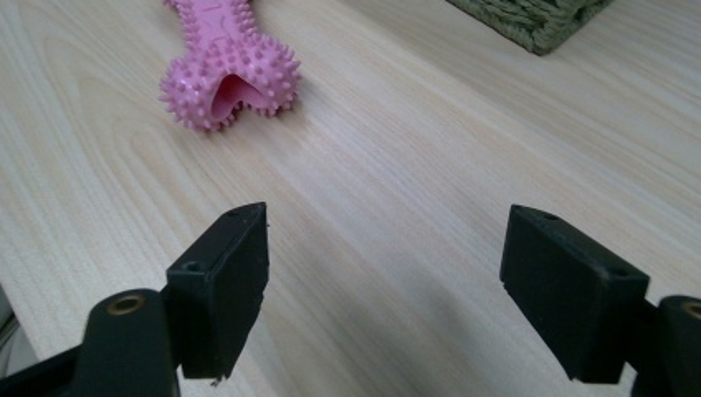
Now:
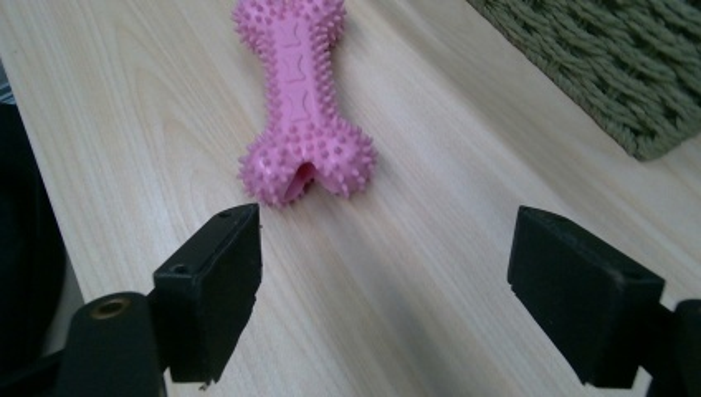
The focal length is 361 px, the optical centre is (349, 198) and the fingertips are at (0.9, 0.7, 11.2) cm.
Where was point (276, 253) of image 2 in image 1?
[212, 179]
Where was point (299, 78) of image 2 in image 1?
[215, 6]
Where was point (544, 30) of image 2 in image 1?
out of view
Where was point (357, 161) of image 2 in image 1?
[280, 65]
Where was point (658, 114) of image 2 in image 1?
[541, 2]
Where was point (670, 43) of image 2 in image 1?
out of view
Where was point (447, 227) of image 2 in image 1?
[383, 134]
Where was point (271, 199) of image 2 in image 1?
[198, 113]
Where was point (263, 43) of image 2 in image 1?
out of view
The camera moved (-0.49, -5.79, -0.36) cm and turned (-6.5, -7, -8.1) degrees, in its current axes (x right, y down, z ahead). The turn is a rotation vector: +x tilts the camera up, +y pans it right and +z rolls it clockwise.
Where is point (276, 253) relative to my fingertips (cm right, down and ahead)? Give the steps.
Same point in image 1: (212, 179)
Lens distortion: small
Without the rotation = (212, 179) rotated by (6.5, 7, 8.1) degrees = (265, 123)
Shift in y = 123 − 253 = -130 px
Pixels from centre = 123 − 198 = -75 px
Depth = (focal length × move down − pixels from centre × move ahead) / shift = (361 × (-5.79) − (-75) × (-0.36)) / (-130) = (-2090.19 − 27) / (-130) = -2117.19 / (-130) = 16.3 cm
Right of the camera = (x − centre x) × depth / focal length = (276 − 349) × 16.3 / 361 = -3.3 cm
Down from the camera = (y − centre y) × depth / focal length = (253 − 198) × 16.3 / 361 = 2.5 cm
From the fingertips = (right, down, depth) − fingertips = (-3.3, 2.5, 16.3) − (0.9, 0.7, 11.2) = (-4.2, 1.8, 5.1) cm
Would the fingertips close on that exact spot? no
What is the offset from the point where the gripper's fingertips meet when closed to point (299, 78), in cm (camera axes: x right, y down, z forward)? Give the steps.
Same point in image 1: (215, 6)
Lens distortion: small
Without the rotation = (215, 6) rotated by (6.5, 7, 8.1) degrees = (287, -57)
Shift in y = -57 − 78 = -135 px
Pixels from centre = -57 − 198 = -255 px
Depth = (focal length × move down − pixels from centre × move ahead) / shift = (361 × (-5.79) − (-255) × (-0.36)) / (-135) = (-2090.19 − 91.8) / (-135) = -2181.99 / (-135) = 16.2 cm
Right of the camera = (x − centre x) × depth / focal length = (299 − 349) × 16.2 / 361 = -2.2 cm
Down from the camera = (y − centre y) × depth / focal length = (78 − 198) × 16.2 / 361 = -5.4 cm
From the fingertips = (right, down, depth) − fingertips = (-2.2, -5.4, 16.2) − (0.9, 0.7, 11.2) = (-3.1, -6.1, 5.0) cm
Would the fingertips close on that exact spot? no
